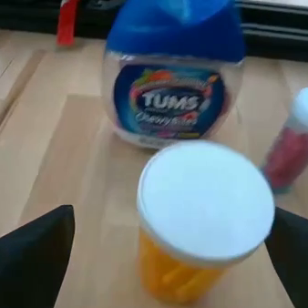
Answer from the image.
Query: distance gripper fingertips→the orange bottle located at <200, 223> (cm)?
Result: 2.0cm
